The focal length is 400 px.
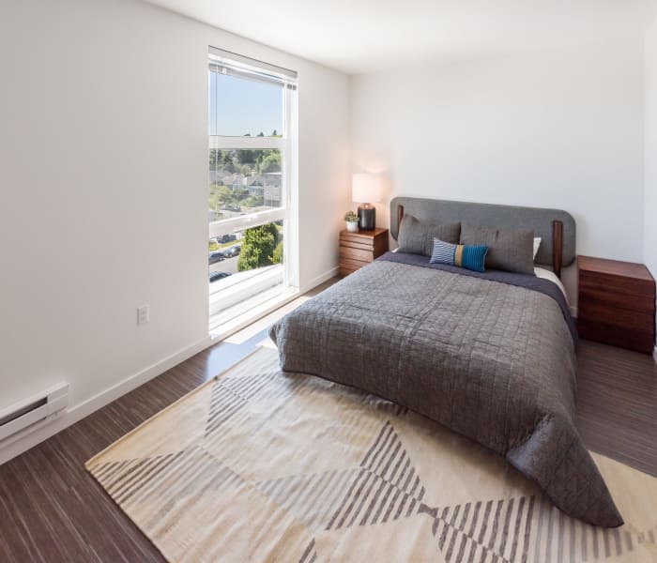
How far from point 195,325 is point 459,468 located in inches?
81.1

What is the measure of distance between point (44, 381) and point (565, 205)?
4117 millimetres

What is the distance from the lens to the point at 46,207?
2016mm

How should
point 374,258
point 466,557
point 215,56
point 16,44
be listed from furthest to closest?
point 374,258, point 215,56, point 16,44, point 466,557

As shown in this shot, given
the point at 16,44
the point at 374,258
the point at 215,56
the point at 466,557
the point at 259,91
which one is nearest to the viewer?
the point at 466,557

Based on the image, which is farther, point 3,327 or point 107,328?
point 107,328

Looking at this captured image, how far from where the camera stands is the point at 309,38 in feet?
10.2

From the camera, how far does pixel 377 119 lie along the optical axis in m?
4.50

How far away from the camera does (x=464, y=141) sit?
4.01 metres

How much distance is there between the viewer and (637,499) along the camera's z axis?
68.7 inches

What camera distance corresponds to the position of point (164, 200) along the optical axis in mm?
2654

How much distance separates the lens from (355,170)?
4785 millimetres

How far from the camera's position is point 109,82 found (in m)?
2.23

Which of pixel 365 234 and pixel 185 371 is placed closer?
pixel 185 371

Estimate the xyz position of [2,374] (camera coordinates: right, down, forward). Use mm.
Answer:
(-1574, 451, 1929)

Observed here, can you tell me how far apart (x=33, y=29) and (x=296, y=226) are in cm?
252

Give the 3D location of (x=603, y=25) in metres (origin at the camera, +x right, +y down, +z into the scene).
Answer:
(1.95, -1.82, 2.85)

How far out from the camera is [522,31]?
9.73 ft

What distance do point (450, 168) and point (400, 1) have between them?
6.54 ft

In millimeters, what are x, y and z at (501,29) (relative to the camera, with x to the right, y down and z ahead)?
(1269, -1847, 2930)

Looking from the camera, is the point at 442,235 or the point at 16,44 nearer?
the point at 16,44

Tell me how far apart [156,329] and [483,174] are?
3289 millimetres

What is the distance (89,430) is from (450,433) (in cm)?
197
